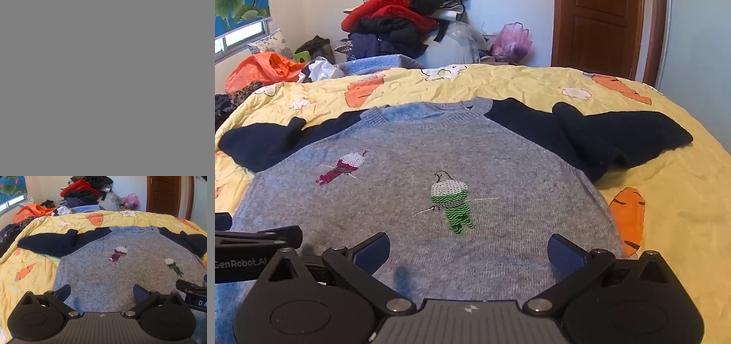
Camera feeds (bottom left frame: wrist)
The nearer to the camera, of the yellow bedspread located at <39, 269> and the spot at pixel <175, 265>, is the spot at pixel <175, 265>.
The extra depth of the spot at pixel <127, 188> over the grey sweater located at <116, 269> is 139.3 cm.
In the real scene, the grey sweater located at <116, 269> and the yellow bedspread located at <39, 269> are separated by 21.4 cm, point to point.
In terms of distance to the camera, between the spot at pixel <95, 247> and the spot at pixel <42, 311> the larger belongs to the spot at pixel <95, 247>.
